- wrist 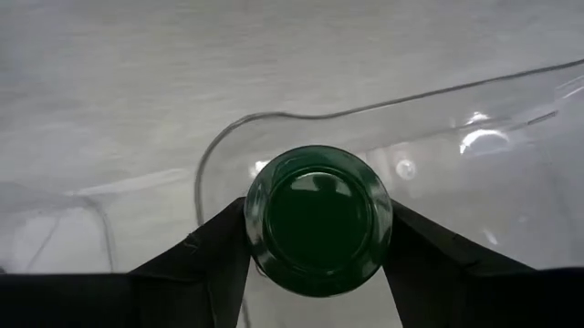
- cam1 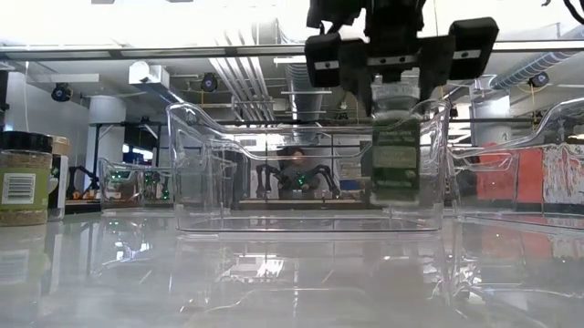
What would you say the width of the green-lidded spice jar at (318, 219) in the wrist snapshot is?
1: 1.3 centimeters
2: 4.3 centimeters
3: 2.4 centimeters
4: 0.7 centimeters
2
